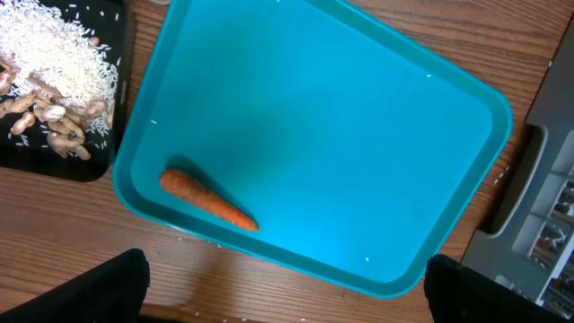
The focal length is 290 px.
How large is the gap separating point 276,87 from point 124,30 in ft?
0.524

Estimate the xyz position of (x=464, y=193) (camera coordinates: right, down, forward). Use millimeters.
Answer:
(232, 40, 382)

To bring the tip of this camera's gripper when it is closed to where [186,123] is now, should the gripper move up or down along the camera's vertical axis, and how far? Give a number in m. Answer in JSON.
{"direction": "up", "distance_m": 0.077}

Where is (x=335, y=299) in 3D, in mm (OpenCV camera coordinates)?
(68, 193, 410)

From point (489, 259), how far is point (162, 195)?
426 millimetres

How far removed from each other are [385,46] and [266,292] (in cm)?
34.1

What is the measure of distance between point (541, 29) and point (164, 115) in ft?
1.459

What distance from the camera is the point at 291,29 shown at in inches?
12.03

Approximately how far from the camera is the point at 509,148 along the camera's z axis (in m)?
0.378

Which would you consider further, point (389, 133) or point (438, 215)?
point (438, 215)

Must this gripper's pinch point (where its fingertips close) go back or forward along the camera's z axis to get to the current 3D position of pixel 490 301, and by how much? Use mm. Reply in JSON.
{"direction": "back", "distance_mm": 29}

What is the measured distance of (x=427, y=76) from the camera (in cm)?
33.7

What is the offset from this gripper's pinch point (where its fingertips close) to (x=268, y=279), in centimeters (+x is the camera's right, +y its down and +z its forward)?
(-2.5, 12.2, 29.3)

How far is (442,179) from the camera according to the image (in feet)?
1.238

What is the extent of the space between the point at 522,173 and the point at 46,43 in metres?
0.557

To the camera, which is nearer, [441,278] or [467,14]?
[441,278]

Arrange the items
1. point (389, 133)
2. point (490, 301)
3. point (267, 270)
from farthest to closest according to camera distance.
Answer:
point (267, 270)
point (389, 133)
point (490, 301)

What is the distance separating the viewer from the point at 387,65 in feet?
1.075

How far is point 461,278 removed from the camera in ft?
0.252

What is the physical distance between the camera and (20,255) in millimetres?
341

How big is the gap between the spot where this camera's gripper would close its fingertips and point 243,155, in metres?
0.250

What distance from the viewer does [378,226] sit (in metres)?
0.385

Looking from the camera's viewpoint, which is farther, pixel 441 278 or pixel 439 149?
pixel 439 149

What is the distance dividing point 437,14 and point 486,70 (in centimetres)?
9.3

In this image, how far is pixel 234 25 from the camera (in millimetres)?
298

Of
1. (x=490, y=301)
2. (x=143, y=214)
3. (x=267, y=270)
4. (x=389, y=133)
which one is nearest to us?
(x=490, y=301)

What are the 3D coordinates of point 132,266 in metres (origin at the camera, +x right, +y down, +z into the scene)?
(-0.046, 0.031, 0.086)
